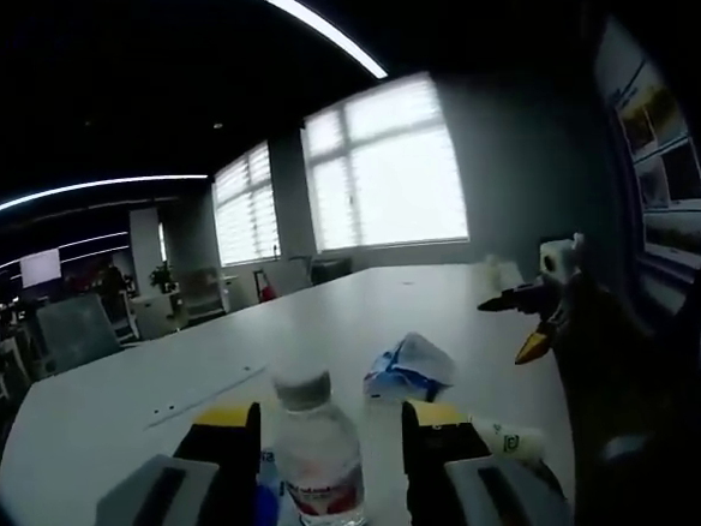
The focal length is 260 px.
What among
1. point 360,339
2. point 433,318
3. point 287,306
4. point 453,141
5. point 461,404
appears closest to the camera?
point 461,404

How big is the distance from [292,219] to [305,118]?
139.0 centimetres

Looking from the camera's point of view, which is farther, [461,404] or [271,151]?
[271,151]

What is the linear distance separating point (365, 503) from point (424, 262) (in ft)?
7.609

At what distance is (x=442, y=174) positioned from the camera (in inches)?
85.71

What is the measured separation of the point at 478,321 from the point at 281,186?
3.120 metres

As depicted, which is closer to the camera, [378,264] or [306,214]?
[378,264]

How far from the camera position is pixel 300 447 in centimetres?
11.0

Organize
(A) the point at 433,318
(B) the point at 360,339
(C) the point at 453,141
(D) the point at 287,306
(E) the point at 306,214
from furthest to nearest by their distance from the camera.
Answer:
(E) the point at 306,214, (C) the point at 453,141, (D) the point at 287,306, (A) the point at 433,318, (B) the point at 360,339

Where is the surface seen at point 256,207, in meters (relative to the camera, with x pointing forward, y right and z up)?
(3.556, -1.392, 0.853)

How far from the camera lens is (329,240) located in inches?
117.65

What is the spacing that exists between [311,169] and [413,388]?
10.006 ft

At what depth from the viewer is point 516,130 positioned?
5.449ft

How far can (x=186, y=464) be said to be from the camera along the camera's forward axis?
0.146ft

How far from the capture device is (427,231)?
234.1 centimetres

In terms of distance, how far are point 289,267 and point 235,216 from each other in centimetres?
241.8

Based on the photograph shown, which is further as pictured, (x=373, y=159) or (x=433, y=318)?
(x=373, y=159)

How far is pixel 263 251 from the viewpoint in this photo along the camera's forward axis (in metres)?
3.582

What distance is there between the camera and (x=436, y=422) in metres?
0.080

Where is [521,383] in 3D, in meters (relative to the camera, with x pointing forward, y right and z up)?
(0.304, 0.278, -0.183)

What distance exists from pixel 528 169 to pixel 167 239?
20.408 ft

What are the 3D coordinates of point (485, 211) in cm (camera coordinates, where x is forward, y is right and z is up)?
(197.7, 118.2, 46.7)

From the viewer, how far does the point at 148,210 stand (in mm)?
3926
